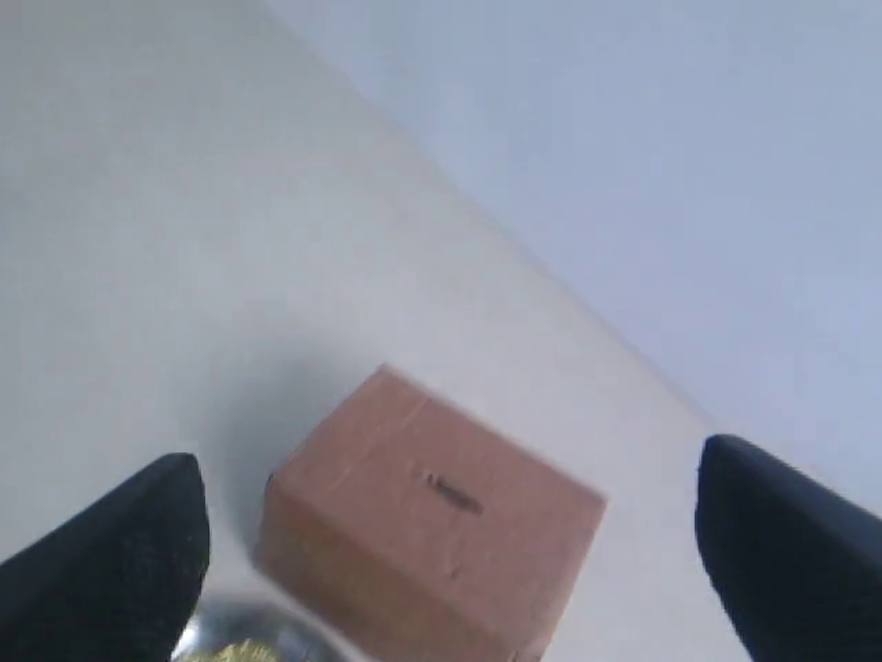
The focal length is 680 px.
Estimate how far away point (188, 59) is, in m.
1.085
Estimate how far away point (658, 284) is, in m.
0.706
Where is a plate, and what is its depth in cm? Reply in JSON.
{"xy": [228, 629], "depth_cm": 46.0}
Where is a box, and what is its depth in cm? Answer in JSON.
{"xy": [414, 553], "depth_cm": 42.0}
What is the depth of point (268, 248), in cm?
78.5
